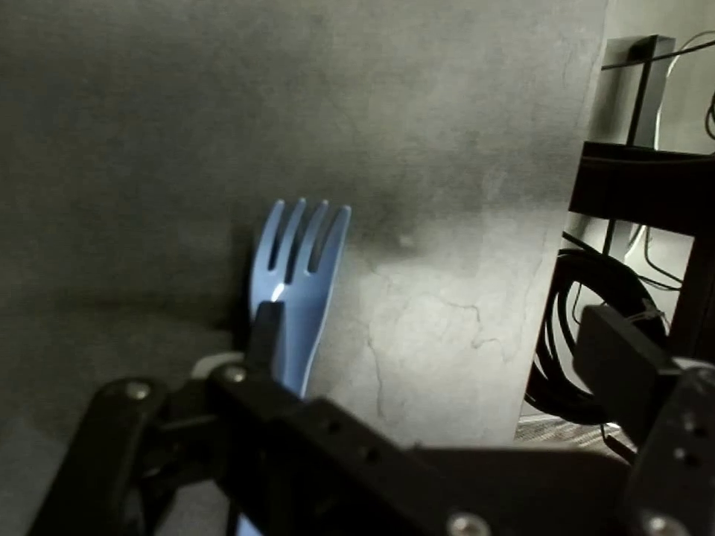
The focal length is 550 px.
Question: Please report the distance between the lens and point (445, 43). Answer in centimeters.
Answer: Around 17.5 cm.

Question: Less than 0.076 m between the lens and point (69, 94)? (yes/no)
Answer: No.

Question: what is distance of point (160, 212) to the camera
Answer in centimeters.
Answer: Around 15.2 cm.

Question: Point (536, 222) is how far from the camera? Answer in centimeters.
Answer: Around 20.8 cm.

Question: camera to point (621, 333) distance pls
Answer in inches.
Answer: Around 5.6 in.

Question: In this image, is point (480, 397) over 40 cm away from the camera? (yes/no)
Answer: No.

